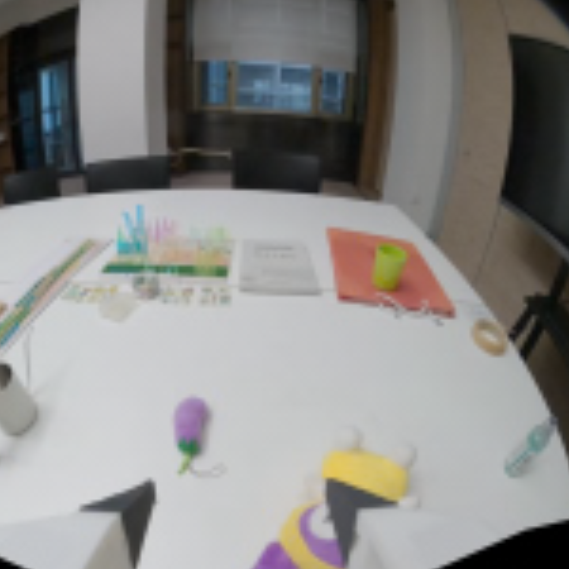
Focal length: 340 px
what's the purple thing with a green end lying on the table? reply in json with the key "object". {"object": "toy eggplant"}
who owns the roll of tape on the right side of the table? i can't tell who owns it from the photo.
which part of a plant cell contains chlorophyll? the chloroplasts
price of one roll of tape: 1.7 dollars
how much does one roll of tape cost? one roll of tape costs 1.7 dollars.
Need the farther of the spot at (x=5, y=400) and the printed sheet at (x=278, y=267) from the camera. The printed sheet.
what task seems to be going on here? picking up a plush toy
What distance separates the small purple toy at (x=191, y=430) from the camera? 14.5 in.
